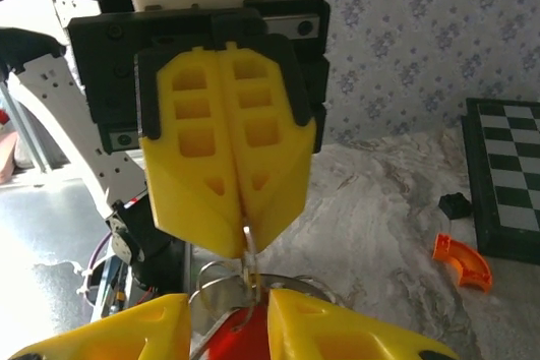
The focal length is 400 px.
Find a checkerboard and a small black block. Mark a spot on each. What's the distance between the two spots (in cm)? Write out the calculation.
Checkerboard: at (504, 131), depth ≈ 65.6 cm
Small black block: at (455, 205), depth ≈ 57.0 cm
Offset across the image ≈ 17.6 cm
Depth offset = 65.6 − 57.0 = 8.6 cm
Distance = √(offset across the image² + depth offset²) = √(17.6² + 8.6²) = 19.6 cm
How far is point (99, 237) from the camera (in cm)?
63.1
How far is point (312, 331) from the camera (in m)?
0.071
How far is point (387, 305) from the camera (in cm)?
47.6
